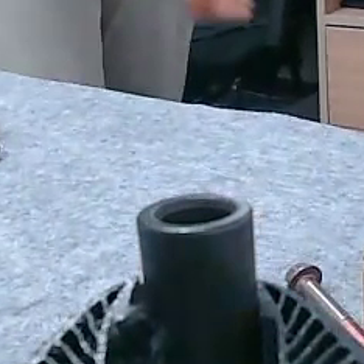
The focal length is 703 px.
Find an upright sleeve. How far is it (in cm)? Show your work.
Position in the image: (200, 280)
Endpoints: (147, 315), (259, 306)
Apparent span = sqrt((259 - 147)**2 + (315 - 306)**2) = 112 px
Physical span ~ 1.9 cm
Depth = focal length * physical span / apparent span = 703 * 1.9 / 112 = 11.9 cm
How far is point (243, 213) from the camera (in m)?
0.12
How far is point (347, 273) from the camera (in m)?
0.36
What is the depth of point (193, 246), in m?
0.11
